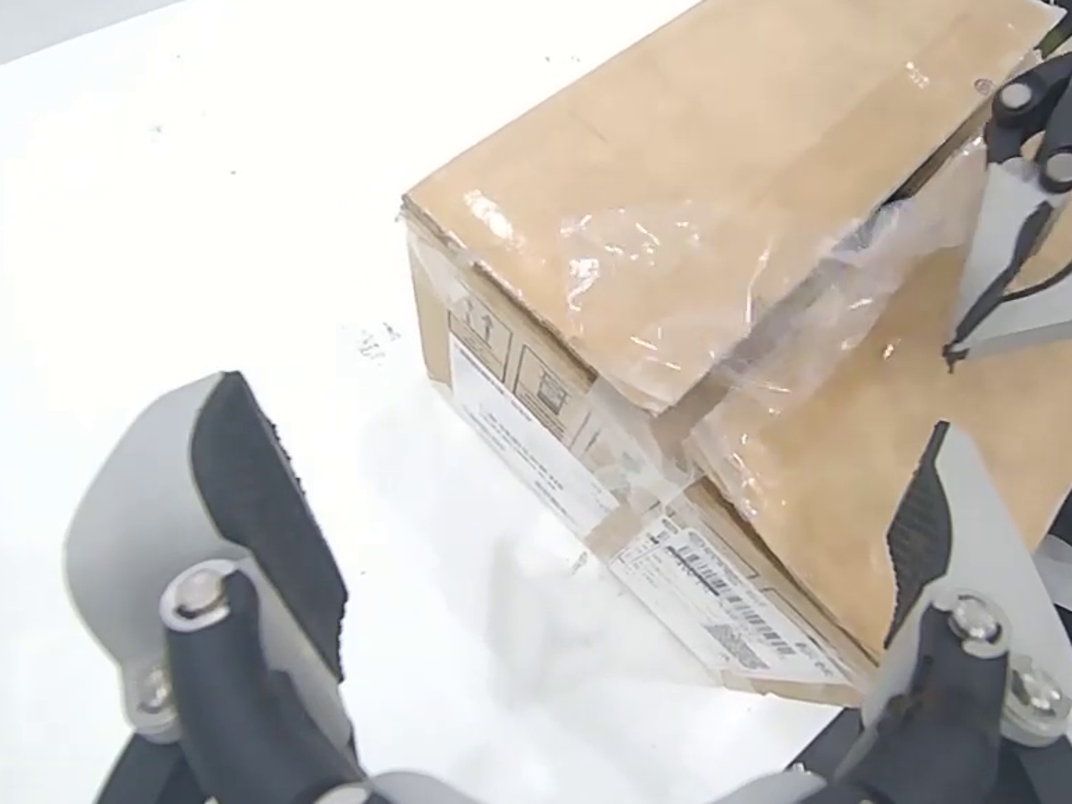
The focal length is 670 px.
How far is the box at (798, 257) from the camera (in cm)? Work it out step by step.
True span ≈ 24.0 cm
Endpoints: (619, 55), (1042, 530)
Apparent span = sqrt((1042 - 619)^2 + (530 - 55)^2) = 636 px
Depth = focal length * true span / apparent span = 670 * 24.0 / 636 = 25.3 cm
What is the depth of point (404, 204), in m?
0.226
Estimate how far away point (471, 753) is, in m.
0.313
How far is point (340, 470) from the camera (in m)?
0.350
